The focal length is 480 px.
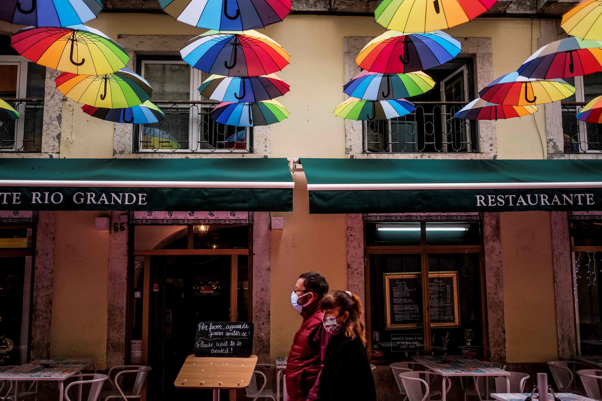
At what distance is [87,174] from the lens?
18.4ft

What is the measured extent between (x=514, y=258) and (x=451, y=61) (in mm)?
3166

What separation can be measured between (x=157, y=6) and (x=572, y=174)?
6.13m

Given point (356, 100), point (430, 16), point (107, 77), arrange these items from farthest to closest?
point (356, 100) > point (107, 77) > point (430, 16)

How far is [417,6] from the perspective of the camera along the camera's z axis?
3676mm

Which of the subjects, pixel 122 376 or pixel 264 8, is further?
pixel 122 376

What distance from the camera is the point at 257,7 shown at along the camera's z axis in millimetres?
3703

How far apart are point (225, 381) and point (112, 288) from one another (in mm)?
2550

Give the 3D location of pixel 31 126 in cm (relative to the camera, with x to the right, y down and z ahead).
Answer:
(-396, -108, 701)

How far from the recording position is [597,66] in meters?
4.52

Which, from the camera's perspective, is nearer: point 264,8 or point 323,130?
point 264,8

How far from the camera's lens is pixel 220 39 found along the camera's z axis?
448 cm

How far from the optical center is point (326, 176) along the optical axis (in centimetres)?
564

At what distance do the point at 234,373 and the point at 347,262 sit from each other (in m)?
2.36

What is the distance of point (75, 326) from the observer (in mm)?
6344

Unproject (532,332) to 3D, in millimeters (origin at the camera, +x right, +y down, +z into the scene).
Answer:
(3212, 1836, 6641)

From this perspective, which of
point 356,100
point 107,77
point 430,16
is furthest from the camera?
point 356,100

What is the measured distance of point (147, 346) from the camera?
21.2ft

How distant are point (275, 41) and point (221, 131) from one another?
83.4 inches

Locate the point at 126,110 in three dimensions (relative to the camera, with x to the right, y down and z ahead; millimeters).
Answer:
(-2180, -1125, 5969)

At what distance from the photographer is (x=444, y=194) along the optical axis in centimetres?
542

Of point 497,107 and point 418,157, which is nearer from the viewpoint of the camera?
point 497,107

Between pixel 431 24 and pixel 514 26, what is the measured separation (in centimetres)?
443
